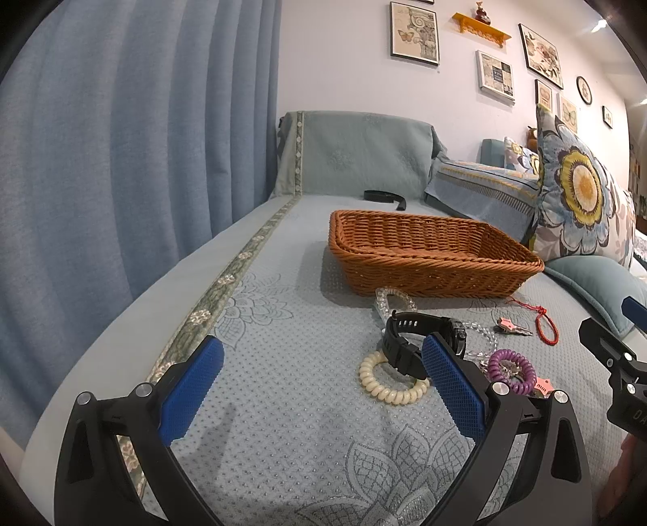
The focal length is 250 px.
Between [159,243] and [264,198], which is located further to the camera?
[264,198]

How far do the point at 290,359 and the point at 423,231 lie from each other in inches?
12.18

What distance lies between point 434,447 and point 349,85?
1.506 metres

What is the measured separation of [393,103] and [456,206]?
2.498 ft

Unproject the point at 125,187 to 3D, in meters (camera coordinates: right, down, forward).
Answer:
(-0.353, -0.144, 0.321)

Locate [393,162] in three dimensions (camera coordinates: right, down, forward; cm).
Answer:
(34.1, -51.4, 110.2)

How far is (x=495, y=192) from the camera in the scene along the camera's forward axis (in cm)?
61.3

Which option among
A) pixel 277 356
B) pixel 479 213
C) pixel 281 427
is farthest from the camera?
pixel 479 213

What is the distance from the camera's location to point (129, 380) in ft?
0.504

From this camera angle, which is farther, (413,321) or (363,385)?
(413,321)

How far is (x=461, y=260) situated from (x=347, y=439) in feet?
0.659

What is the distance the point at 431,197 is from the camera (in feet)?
3.480

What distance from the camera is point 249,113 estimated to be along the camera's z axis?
0.739 meters

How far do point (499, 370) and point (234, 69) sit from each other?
3.210 feet

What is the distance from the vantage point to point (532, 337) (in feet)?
0.645

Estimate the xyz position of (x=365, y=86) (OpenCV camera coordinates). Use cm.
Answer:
(23.6, -101.3, 110.5)

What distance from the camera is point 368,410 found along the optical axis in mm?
149

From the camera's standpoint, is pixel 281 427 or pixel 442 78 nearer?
pixel 281 427

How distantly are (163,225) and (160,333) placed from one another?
1.001 ft

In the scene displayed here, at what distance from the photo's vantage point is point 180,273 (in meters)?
0.359

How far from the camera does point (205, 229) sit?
62.4 cm

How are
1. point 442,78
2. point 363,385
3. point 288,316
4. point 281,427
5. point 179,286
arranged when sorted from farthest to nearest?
point 442,78 → point 179,286 → point 288,316 → point 363,385 → point 281,427

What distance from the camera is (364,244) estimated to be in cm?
39.8
